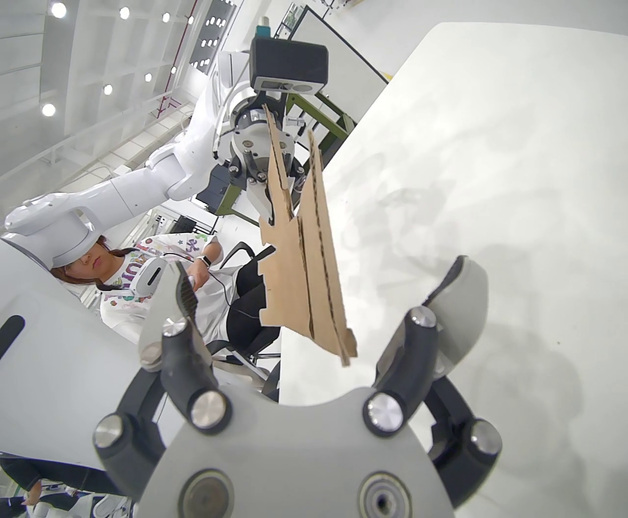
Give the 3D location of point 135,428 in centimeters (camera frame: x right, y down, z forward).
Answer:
(-4.7, 5.1, 6.2)

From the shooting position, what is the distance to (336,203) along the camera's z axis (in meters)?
0.501

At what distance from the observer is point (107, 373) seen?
1.238 ft

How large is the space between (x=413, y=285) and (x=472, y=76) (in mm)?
297

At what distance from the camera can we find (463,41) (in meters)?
0.334

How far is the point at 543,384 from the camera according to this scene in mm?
137

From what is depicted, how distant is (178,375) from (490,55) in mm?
459

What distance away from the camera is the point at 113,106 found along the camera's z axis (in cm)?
480.7

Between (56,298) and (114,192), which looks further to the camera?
(114,192)

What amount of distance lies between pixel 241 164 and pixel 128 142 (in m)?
6.928

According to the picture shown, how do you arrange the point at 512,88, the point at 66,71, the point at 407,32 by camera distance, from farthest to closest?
the point at 66,71
the point at 407,32
the point at 512,88

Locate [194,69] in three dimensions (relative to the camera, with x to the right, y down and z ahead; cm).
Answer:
(-270.4, -442.1, 563.4)

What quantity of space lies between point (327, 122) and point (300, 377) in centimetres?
82.6

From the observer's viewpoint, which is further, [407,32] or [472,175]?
[407,32]

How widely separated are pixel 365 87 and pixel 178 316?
1.647m

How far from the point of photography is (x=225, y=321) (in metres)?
0.899

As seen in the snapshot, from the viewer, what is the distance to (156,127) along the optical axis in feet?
18.941

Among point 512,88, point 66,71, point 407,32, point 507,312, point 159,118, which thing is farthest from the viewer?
point 159,118

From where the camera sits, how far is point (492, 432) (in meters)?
0.060

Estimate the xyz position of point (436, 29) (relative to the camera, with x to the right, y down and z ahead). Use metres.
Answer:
(0.258, -0.417, 0.412)

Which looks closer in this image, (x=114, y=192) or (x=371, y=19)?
(x=114, y=192)

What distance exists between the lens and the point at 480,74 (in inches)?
11.18

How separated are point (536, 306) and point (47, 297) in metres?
0.585
